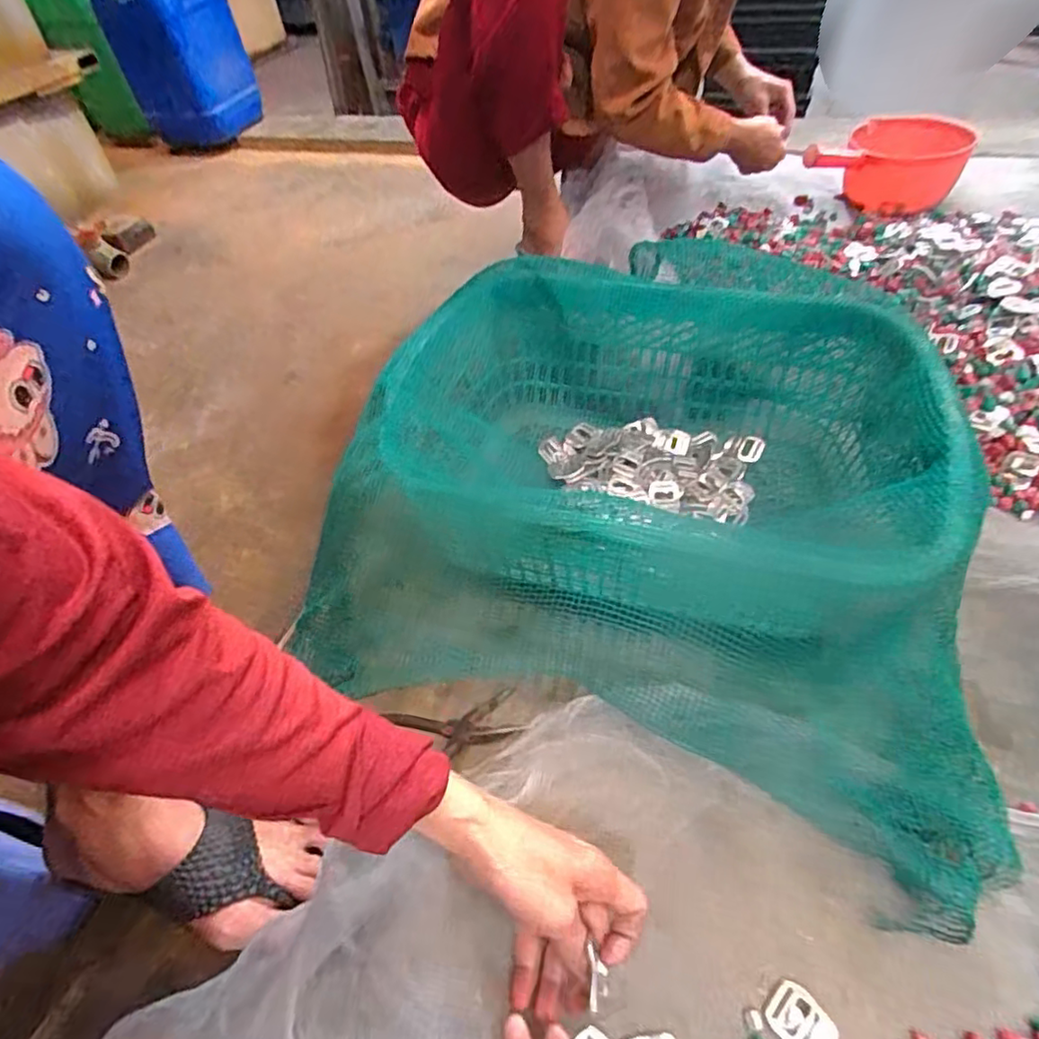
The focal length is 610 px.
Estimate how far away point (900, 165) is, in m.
0.988
